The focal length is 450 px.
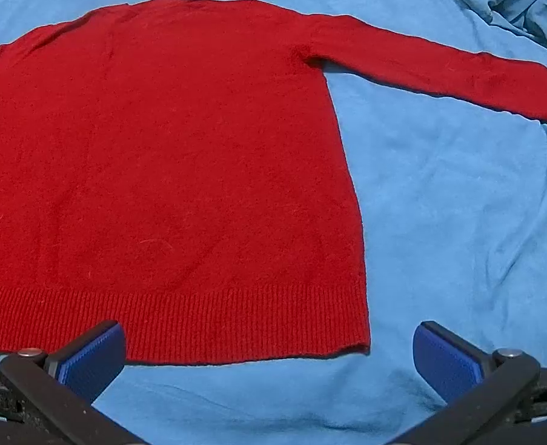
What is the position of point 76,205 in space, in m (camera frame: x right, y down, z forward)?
(-0.176, -0.016, 0.376)

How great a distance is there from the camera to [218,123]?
0.449m

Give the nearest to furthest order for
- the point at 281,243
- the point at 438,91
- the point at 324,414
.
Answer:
the point at 324,414 → the point at 281,243 → the point at 438,91

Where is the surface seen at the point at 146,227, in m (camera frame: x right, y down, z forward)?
(-0.104, 0.004, 0.361)

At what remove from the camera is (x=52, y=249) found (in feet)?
1.125

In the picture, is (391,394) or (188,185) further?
(188,185)

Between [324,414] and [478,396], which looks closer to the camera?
[478,396]

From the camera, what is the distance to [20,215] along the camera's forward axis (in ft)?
1.204

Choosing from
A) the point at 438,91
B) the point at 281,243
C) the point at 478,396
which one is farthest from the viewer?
the point at 438,91

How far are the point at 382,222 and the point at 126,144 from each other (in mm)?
255

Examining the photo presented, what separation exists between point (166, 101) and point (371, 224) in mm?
261

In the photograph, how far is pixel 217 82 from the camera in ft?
1.646

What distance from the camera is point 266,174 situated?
1.328ft

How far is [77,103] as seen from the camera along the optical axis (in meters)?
0.480

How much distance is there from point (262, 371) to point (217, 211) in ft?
0.476

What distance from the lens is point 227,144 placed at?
0.429 meters

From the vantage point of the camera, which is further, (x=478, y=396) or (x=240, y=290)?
(x=240, y=290)

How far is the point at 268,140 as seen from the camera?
43.5cm

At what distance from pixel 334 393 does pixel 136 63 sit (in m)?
0.457

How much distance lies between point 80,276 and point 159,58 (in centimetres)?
32.9

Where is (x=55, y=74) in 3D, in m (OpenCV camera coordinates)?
(-0.285, -0.195, 0.523)

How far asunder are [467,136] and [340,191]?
167 millimetres

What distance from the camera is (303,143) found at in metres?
0.434
